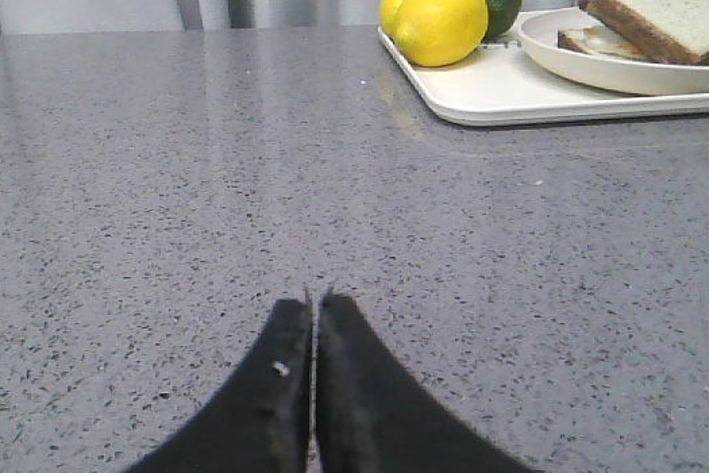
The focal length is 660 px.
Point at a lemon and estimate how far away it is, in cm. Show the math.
Pixel: (442, 19)
Edge pixels: (395, 24), (486, 24)
Apparent span = 486 - 395 = 91 px
Real span ≈ 7.2 cm
Depth = focal length · real span / apparent span = 660 · 7.2 / 91 = 52.2 cm
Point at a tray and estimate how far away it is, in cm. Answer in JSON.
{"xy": [493, 88], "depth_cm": 47.6}
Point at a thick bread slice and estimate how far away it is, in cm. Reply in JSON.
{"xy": [682, 19], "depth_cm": 43.9}
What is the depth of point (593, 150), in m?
0.37
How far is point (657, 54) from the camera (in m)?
0.42
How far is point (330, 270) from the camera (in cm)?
27.2
